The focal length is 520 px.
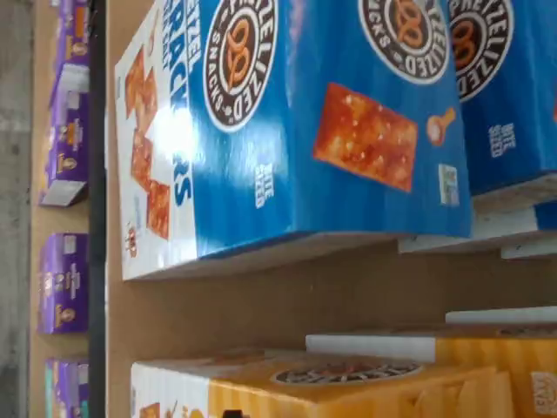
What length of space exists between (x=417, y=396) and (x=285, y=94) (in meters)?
0.093

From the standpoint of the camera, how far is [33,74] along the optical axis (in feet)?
3.186

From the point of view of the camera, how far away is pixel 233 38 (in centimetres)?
19.1

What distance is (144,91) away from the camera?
0.281 m

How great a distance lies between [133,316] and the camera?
32.6 centimetres

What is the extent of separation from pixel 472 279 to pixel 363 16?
0.359 meters

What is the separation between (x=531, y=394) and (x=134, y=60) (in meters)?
0.262

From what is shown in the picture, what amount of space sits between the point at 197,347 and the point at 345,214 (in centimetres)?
22.3

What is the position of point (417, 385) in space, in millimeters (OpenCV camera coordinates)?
(37, 46, 147)

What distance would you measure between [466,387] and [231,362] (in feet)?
0.427

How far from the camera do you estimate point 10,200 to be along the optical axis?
37.87 inches

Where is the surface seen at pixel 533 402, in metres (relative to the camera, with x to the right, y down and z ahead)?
(0.100, 0.075, 0.214)

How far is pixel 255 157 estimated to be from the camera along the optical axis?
0.170 meters

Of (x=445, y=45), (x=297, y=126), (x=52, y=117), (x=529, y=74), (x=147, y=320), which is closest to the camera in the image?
(x=297, y=126)

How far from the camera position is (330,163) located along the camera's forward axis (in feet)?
0.494

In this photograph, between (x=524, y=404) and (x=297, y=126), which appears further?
(x=524, y=404)

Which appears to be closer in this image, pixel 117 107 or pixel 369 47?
pixel 369 47

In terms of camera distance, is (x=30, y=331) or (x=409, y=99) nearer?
(x=409, y=99)

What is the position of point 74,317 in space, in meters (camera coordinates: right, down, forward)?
(-0.290, 0.135, 0.724)

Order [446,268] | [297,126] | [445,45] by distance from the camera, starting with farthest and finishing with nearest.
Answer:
1. [446,268]
2. [445,45]
3. [297,126]

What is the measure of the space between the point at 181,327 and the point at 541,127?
0.778 feet

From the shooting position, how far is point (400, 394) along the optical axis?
143mm

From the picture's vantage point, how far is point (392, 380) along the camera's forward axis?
15.4 centimetres
